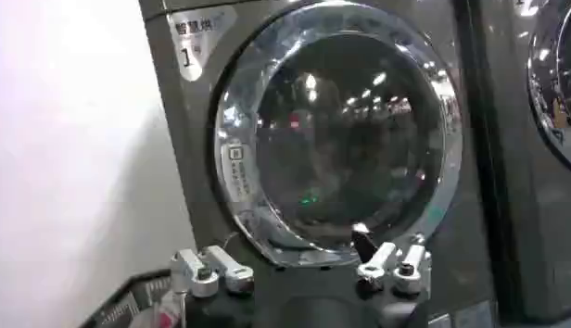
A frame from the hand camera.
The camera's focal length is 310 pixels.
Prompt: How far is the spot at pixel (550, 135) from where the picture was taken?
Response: 71.1 centimeters

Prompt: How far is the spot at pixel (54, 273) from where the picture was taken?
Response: 120.1 centimeters

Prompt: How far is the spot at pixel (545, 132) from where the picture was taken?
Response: 71.0 centimeters

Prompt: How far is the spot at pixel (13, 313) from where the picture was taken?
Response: 117.3 centimeters

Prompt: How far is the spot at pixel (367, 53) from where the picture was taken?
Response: 63.9 centimeters

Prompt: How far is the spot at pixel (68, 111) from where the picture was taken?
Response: 120.6 centimeters

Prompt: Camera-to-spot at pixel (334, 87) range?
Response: 65.9 centimeters

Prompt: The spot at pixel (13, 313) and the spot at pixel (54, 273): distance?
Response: 19.9 centimeters

